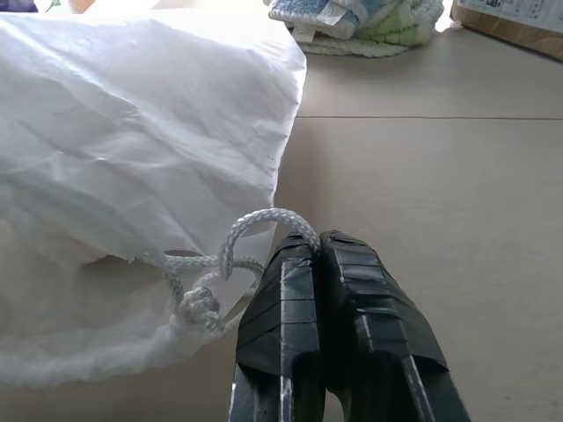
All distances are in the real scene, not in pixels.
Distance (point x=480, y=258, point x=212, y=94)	131 mm.
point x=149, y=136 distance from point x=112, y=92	20 mm.
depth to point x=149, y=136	110 mm.
